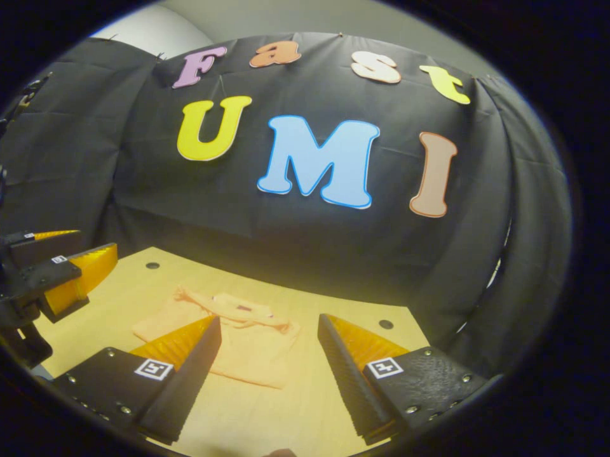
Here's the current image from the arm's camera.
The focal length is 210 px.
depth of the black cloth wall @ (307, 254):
63.8 centimeters
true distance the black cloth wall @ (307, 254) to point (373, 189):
30.1 centimeters
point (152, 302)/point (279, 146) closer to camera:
Point (152, 302)
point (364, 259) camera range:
62.6 centimeters
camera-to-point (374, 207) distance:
57.8 centimeters
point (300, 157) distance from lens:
57.4 centimeters
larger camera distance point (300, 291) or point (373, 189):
Point (300, 291)
